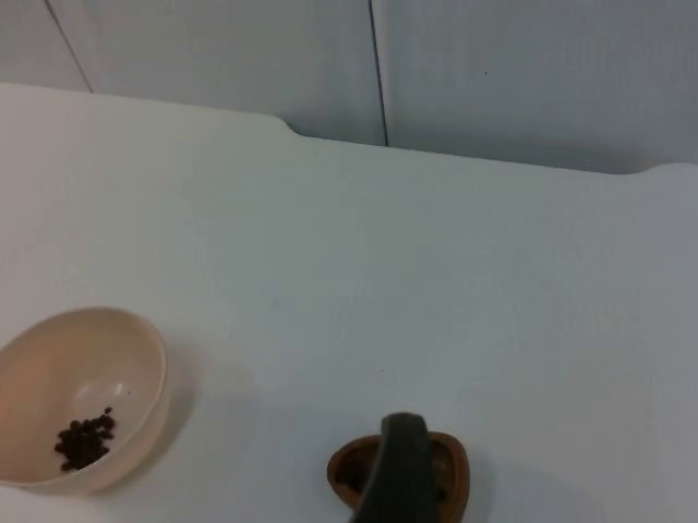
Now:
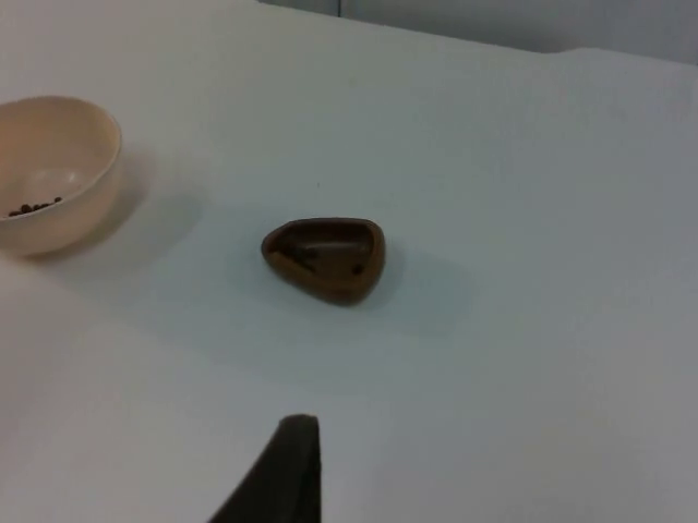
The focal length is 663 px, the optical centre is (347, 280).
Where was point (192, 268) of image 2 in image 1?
[252, 499]
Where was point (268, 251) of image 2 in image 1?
[335, 479]
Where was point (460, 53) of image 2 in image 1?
[525, 182]
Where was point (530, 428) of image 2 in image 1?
out of view
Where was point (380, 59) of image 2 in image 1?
[435, 197]
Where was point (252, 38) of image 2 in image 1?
[297, 182]
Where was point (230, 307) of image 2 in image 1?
out of view
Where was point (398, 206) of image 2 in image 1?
[476, 397]
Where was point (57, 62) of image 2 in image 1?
[99, 230]
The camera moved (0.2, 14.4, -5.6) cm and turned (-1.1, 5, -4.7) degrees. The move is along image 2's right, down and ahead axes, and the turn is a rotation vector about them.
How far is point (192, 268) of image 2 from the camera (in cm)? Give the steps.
Same point in image 1: (252, 499)
Lens distortion: small
Corrected for the turn = (252, 499) rotated by (1.1, -5, 4.7) degrees = (175, 478)
Disparity in y = 478 − 268 = 210 px
Pixels from centre = 478 − 280 = 198 px
Depth = (focal length × move down − pixels from centre × move ahead) / disparity = (663 × 14.4 − 198 × (-5.6)) / 210 = (9547.2 − (-1108.8)) / 210 = 10656 / 210 = 50.7 cm
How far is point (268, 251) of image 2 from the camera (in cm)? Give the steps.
Same point in image 1: (335, 479)
Lens distortion: small
Corrected for the turn = (335, 479) rotated by (1.1, -5, 4.7) degrees = (261, 462)
Disparity in y = 462 − 251 = 211 px
Pixels from centre = 462 − 280 = 182 px
Depth = (focal length × move down − pixels from centre × move ahead) / disparity = (663 × 14.4 − 182 × (-5.6)) / 211 = (9547.2 − (-1019.2)) / 211 = 10566.4 / 211 = 50.1 cm
